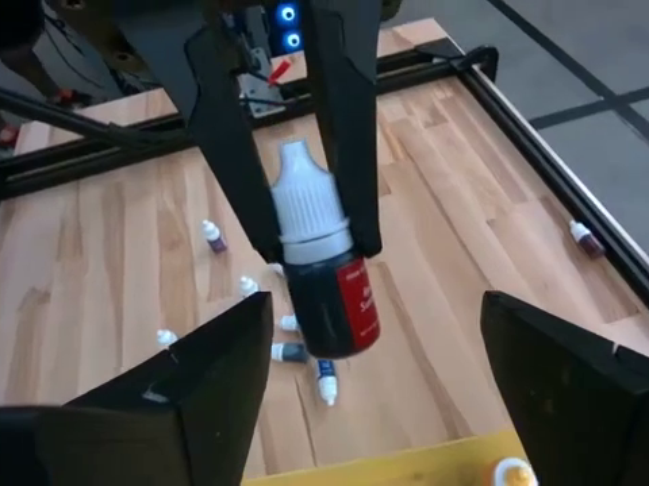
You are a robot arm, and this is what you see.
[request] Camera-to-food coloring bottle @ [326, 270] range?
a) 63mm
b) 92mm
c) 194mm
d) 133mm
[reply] b)
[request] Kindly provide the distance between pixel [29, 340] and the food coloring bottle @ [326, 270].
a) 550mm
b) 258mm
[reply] a)
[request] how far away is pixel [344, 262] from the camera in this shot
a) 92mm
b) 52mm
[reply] a)
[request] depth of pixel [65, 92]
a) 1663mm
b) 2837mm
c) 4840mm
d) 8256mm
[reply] a)
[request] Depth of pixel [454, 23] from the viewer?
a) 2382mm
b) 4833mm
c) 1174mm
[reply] a)
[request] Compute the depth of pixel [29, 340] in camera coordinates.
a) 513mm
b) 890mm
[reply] a)
